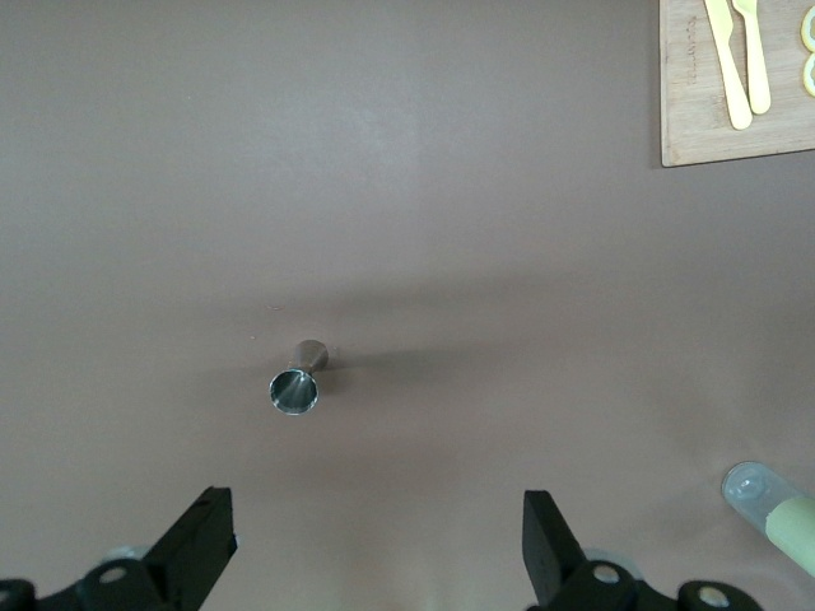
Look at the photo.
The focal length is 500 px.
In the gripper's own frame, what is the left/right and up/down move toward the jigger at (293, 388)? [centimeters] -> 11.2 left, 4.7 down
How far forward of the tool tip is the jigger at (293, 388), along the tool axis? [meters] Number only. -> 0.338
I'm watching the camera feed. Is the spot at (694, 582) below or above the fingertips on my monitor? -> below
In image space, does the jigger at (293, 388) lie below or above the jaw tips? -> above
